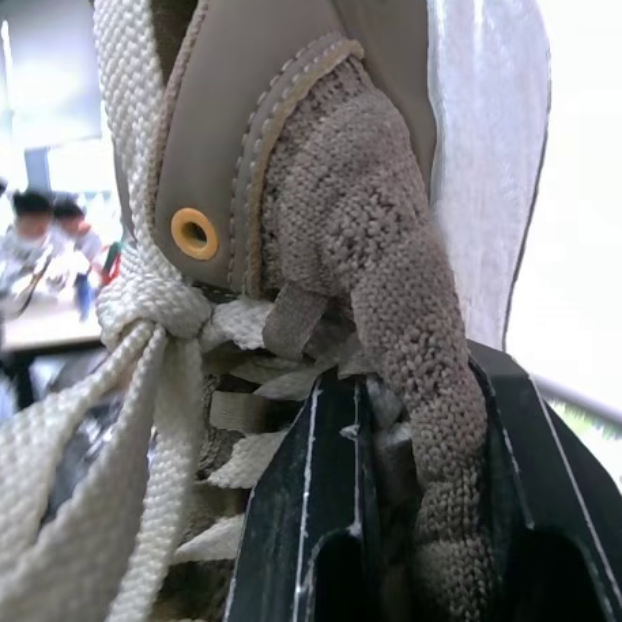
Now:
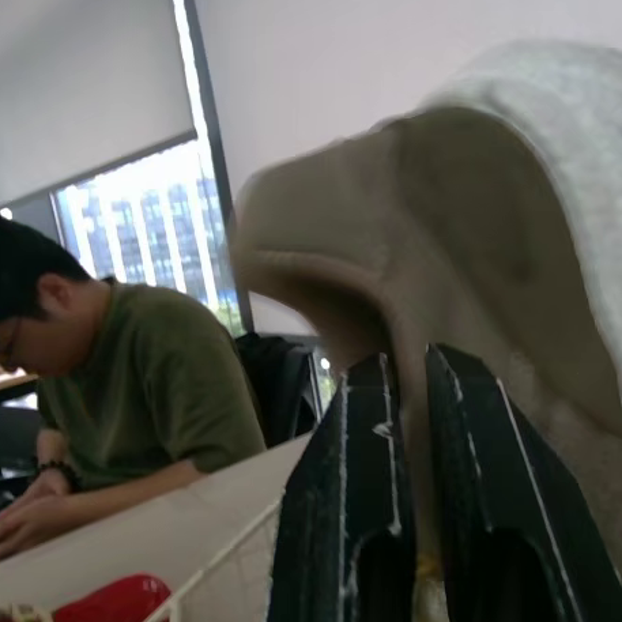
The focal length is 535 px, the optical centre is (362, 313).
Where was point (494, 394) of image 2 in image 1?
on the gripper
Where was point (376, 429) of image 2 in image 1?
on the gripper
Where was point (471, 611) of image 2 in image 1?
on the gripper
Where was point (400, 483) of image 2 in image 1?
on the gripper
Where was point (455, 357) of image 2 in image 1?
on the gripper
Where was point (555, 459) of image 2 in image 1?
on the gripper
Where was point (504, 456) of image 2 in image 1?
on the gripper
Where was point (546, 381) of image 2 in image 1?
on the gripper
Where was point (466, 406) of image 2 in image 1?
on the gripper
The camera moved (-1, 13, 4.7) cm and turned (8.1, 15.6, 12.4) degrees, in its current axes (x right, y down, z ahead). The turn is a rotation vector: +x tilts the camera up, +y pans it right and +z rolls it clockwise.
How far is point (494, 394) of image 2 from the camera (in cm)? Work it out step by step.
Same point in image 1: it moves with the camera, so can't triangulate
Estimated depth ≈ 7.7 cm
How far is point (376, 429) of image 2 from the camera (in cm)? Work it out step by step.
Same point in image 1: it moves with the camera, so can't triangulate
Estimated depth ≈ 7.0 cm
